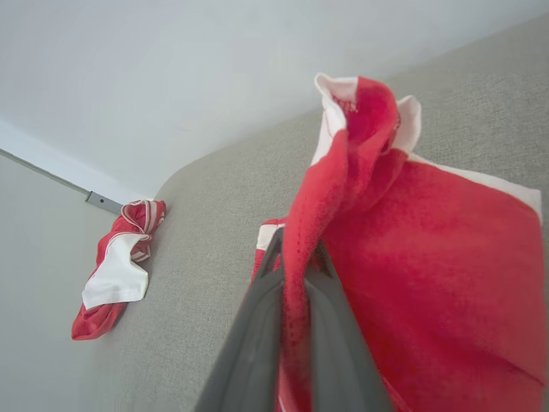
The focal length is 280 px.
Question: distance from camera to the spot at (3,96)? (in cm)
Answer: 83.1

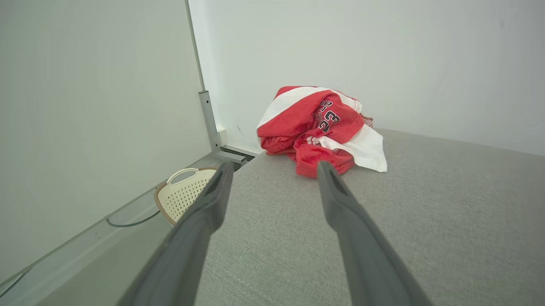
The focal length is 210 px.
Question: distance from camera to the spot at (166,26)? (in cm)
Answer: 74.0

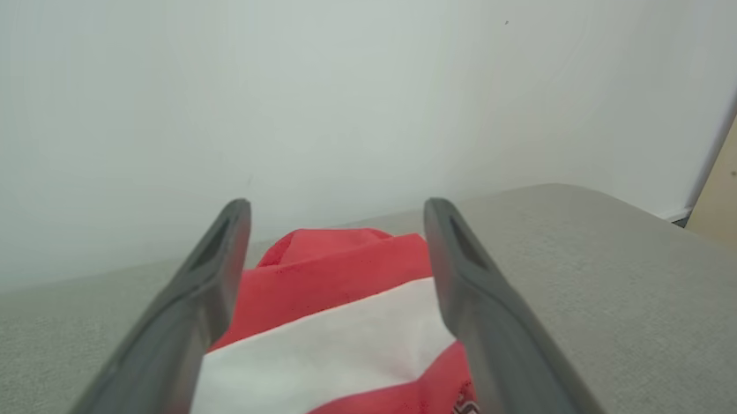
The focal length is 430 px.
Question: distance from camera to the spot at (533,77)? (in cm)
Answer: 71.6

